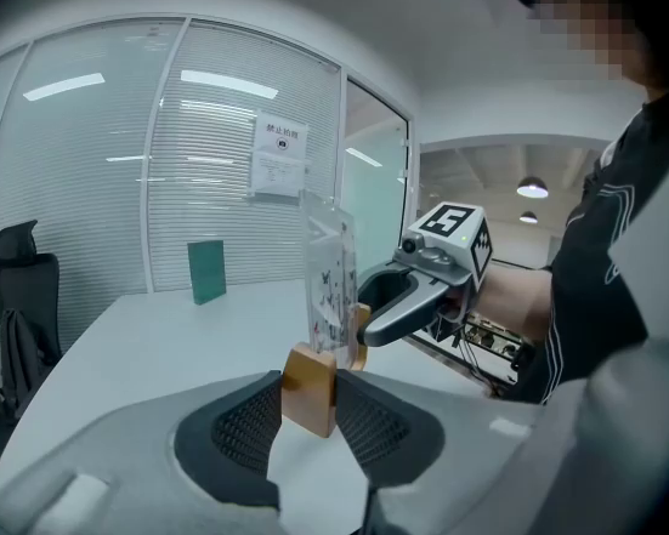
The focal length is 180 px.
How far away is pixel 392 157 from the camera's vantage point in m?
1.772

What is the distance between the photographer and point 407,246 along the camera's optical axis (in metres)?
0.223

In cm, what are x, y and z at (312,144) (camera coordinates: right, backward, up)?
(-12.4, -106.9, 79.5)

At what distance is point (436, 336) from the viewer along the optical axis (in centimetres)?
21.4

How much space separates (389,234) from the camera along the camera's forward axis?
74.78 inches

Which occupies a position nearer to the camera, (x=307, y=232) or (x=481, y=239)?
(x=307, y=232)

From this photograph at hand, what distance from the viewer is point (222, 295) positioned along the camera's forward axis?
73.9cm

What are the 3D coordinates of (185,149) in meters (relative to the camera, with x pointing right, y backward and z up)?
(-0.710, -0.650, 0.603)

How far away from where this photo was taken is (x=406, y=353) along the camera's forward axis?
491mm

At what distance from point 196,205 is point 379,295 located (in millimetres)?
962

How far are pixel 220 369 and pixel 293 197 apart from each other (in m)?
0.986

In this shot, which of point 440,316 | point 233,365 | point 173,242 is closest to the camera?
point 440,316

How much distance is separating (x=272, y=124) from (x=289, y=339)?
1.136 m

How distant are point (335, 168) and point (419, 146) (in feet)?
4.298

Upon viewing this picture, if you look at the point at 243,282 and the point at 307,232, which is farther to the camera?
the point at 243,282

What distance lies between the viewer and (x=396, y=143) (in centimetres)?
175.1

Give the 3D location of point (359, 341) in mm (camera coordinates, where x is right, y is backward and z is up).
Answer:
(24, -156, -66)

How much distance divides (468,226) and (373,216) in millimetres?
1794

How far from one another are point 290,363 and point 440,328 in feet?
0.633

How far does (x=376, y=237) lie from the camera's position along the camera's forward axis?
6.289ft

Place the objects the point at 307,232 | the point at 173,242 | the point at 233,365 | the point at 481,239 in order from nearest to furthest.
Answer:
the point at 307,232
the point at 481,239
the point at 233,365
the point at 173,242

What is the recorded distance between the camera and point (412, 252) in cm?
21.8

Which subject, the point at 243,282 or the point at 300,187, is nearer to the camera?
the point at 243,282
